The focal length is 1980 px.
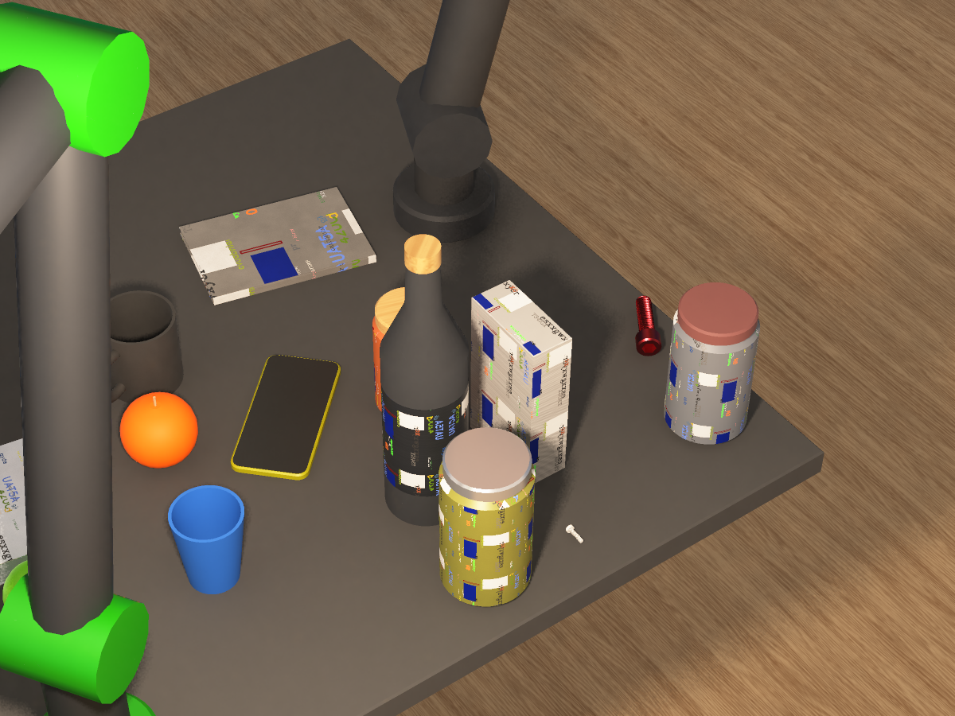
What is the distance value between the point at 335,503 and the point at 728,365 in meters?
0.38

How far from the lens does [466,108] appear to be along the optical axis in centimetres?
197.1

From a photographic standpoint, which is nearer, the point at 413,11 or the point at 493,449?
the point at 493,449

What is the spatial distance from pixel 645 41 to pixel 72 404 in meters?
2.70

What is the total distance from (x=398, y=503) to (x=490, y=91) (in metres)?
2.09

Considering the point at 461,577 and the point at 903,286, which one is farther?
the point at 903,286

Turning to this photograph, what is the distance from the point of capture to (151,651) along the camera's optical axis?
1.68m

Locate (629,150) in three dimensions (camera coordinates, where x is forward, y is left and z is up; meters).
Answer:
(3.639, -0.279, 0.381)

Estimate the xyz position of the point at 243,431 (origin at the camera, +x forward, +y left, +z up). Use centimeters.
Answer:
(185.6, 21.9, -6.9)

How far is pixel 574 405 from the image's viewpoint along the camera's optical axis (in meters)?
1.90

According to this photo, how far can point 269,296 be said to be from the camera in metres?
2.00

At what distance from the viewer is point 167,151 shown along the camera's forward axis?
217.2 cm

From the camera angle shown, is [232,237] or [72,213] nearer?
[72,213]

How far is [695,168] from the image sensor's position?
11.822 feet

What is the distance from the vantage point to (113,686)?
147.1cm

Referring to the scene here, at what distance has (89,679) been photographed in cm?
144.0

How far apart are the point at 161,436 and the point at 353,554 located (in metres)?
0.21
